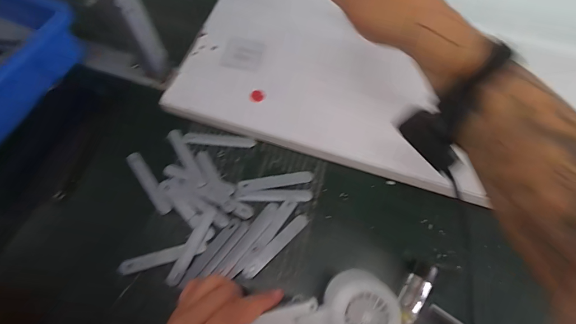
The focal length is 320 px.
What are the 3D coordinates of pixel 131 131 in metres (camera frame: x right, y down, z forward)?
(-0.214, -0.042, 0.438)

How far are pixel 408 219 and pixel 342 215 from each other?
0.263ft

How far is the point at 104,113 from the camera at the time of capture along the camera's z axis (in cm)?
44.4

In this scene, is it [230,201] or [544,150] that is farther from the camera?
[230,201]

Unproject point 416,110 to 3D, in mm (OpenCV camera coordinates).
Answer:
(121, -49, 302)

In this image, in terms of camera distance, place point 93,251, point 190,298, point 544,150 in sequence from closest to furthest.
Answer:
point 544,150, point 190,298, point 93,251

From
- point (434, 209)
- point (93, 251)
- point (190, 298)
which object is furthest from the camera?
point (93, 251)

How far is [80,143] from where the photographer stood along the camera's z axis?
1.433 ft

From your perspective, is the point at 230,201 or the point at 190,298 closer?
the point at 190,298

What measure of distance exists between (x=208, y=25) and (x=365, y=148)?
0.967 ft

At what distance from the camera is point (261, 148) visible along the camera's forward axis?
43.1cm

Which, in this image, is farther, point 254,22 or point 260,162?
point 254,22

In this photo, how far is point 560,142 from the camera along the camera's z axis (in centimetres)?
21.0

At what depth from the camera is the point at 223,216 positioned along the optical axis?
387mm

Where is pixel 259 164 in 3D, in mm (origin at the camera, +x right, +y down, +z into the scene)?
(-37, 3, 420)

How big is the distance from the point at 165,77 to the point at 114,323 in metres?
0.333

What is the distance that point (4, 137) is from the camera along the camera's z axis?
17.60 inches

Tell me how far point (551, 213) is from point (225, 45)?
0.416m

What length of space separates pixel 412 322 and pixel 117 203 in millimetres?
394

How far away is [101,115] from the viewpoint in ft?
1.454

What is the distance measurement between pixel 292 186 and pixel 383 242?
0.129 meters

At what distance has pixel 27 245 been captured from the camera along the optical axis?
1.308ft

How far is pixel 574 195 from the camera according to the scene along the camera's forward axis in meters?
0.199
